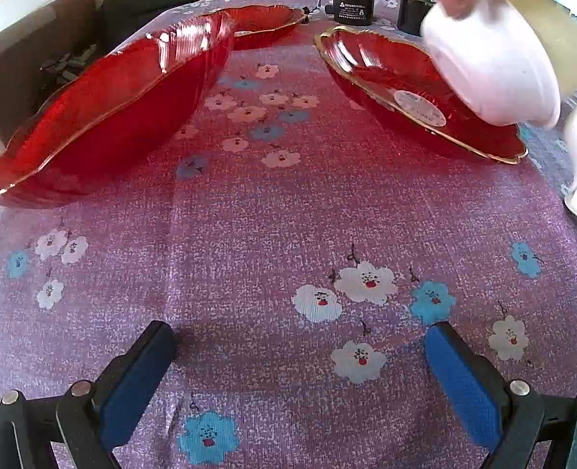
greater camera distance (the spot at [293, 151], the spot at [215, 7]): the spot at [215, 7]
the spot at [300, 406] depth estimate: 9.5 centimetres
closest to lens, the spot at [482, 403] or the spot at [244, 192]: the spot at [482, 403]
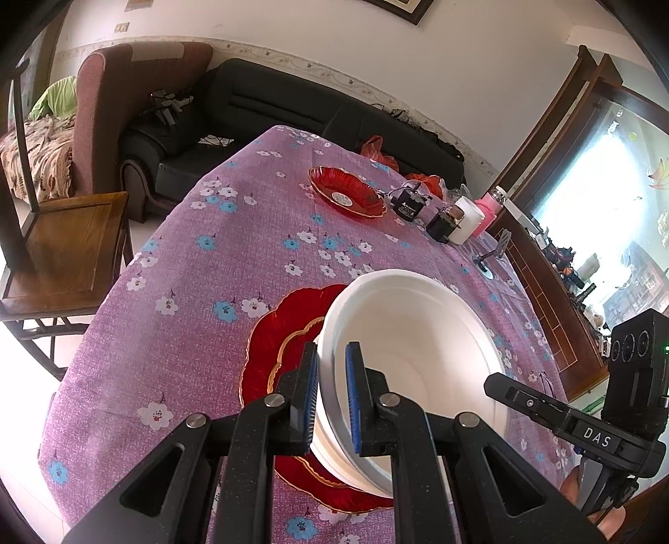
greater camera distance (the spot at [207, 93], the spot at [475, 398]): the spot at [207, 93]
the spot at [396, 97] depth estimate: 138.4 centimetres
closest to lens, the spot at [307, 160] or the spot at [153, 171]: the spot at [307, 160]
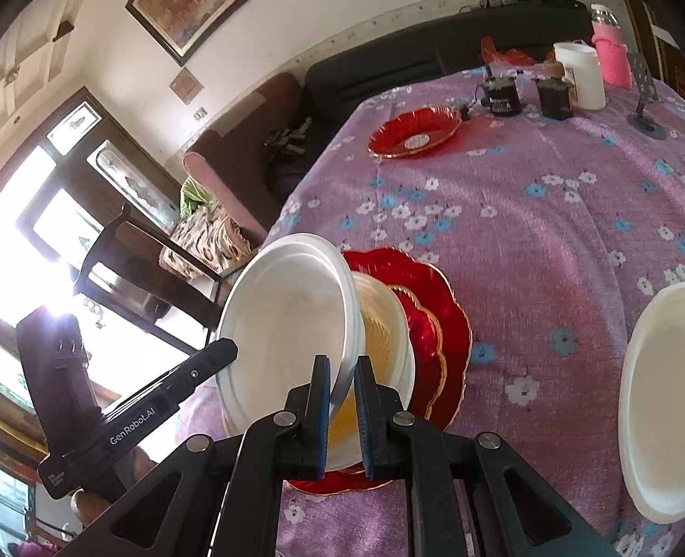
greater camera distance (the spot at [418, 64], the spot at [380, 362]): the spot at [418, 64]
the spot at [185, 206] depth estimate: 240.2 centimetres
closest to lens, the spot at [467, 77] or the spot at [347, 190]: the spot at [347, 190]
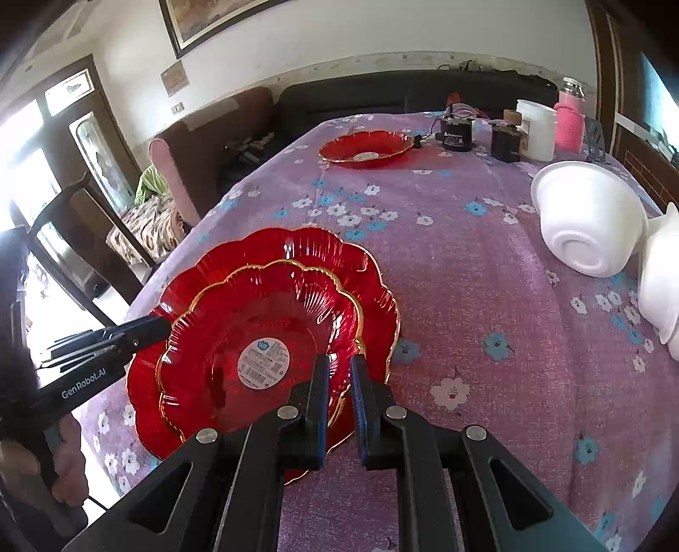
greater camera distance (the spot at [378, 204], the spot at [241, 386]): the spot at [378, 204]
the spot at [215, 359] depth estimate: 19.7 centimetres
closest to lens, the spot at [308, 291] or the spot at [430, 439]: the spot at [430, 439]
